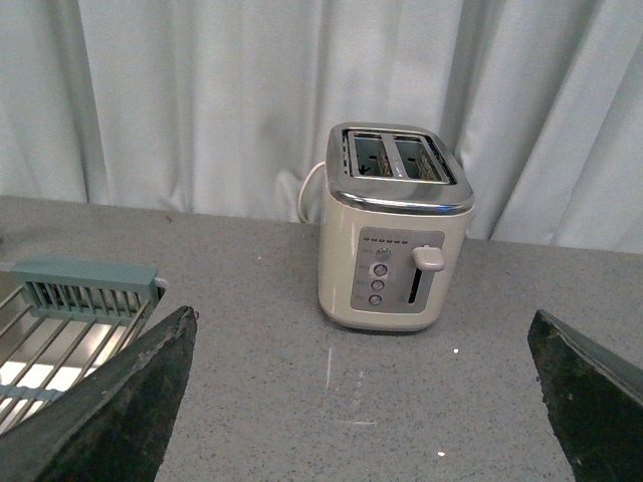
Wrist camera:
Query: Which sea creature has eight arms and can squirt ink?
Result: An octopus has eight arms and can squirt ink.
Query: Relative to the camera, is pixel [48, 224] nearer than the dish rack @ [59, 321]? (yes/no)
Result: No
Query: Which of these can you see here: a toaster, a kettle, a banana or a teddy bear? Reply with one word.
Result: Toaster
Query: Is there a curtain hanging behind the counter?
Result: Yes, a pale curtain hangs across the background.
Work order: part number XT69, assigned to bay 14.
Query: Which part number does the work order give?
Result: The work order gives part number XT69.
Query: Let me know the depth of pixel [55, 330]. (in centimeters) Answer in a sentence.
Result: That's 51.2 centimetres.
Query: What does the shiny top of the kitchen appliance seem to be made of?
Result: Polished metal
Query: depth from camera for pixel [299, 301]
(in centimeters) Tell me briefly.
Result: 51.7 centimetres or so.
